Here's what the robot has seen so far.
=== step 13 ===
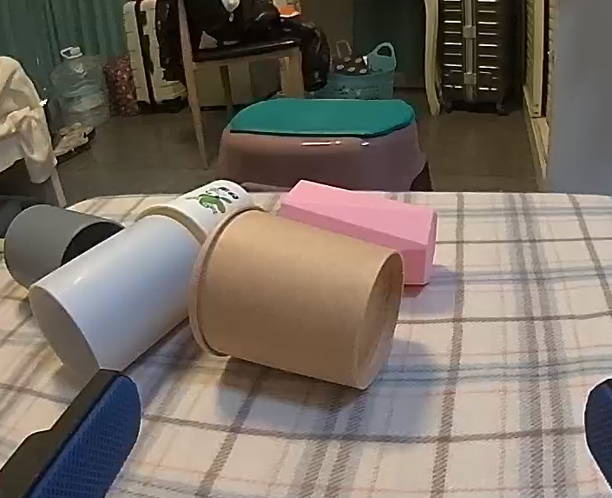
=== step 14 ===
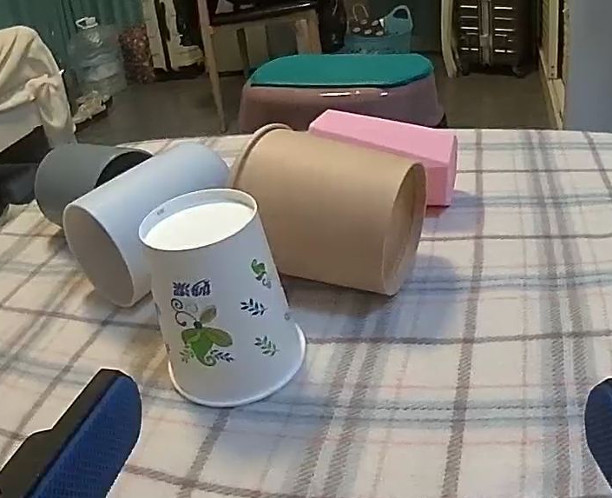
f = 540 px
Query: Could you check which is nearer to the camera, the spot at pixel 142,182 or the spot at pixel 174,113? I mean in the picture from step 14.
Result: The spot at pixel 142,182.
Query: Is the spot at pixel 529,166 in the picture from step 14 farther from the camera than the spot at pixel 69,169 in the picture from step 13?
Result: No.
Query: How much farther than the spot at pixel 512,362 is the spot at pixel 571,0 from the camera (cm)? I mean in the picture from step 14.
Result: 75.1cm.
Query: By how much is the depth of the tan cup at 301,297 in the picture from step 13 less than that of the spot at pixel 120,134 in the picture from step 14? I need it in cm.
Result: 199.7cm.
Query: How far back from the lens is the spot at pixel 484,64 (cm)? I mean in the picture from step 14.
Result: 222.4cm.
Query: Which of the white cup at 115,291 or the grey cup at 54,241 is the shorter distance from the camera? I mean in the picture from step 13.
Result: The white cup.
